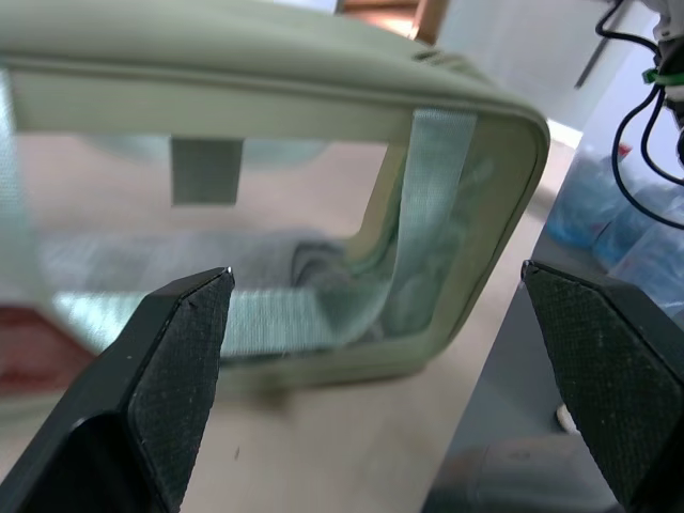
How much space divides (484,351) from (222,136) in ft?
0.70

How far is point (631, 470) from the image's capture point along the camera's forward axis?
2.58 inches

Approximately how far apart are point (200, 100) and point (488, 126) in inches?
4.09

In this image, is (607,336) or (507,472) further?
(507,472)

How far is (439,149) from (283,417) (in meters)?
0.14

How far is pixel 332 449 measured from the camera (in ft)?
0.65

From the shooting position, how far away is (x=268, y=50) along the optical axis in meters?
0.12

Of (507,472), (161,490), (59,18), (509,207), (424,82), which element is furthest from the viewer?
(507,472)

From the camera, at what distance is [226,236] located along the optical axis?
0.25 m

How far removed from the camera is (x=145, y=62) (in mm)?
111

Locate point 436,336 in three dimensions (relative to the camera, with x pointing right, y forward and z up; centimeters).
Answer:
(5.2, 23.4, -4.4)

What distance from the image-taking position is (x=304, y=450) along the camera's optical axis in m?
0.19

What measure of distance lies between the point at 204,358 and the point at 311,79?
87 millimetres

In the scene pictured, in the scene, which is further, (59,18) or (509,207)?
(509,207)

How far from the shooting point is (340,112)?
0.447ft

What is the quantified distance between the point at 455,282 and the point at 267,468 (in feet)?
0.41

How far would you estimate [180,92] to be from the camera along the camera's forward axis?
0.386ft

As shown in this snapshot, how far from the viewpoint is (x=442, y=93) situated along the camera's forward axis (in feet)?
0.47

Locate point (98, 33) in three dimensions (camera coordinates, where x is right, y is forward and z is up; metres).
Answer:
(-0.062, 0.106, 0.056)

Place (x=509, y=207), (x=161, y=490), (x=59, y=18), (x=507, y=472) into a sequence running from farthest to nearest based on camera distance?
1. (x=507, y=472)
2. (x=509, y=207)
3. (x=59, y=18)
4. (x=161, y=490)

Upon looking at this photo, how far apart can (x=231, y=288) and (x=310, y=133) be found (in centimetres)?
6.1

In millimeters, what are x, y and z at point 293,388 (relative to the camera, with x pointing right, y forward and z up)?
(-25, 217, -68)

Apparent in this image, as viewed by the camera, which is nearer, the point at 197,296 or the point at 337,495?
the point at 197,296
